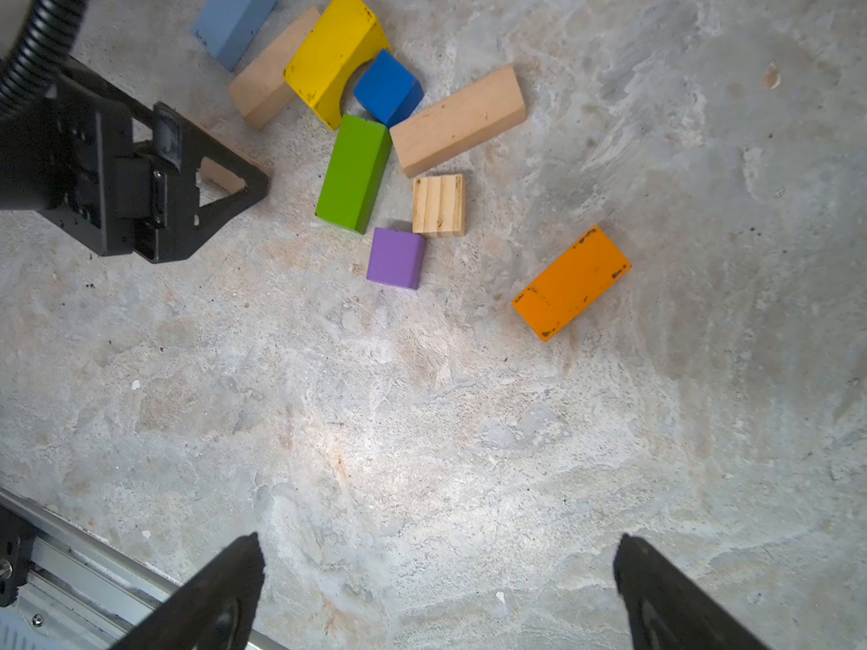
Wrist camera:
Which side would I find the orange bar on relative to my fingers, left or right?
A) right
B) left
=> A) right
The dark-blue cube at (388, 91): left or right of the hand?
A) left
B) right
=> A) left
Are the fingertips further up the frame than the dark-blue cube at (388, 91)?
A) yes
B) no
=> B) no
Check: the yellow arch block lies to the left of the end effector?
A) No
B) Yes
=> B) Yes
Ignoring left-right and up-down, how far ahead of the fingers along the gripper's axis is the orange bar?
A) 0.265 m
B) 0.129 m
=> B) 0.129 m
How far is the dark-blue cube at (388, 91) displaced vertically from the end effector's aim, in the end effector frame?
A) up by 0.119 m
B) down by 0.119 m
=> A) up by 0.119 m
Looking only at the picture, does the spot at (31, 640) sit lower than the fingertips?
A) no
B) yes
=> B) yes
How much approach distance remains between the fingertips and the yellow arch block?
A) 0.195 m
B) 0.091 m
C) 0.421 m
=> A) 0.195 m
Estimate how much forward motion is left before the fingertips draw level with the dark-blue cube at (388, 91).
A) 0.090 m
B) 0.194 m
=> B) 0.194 m
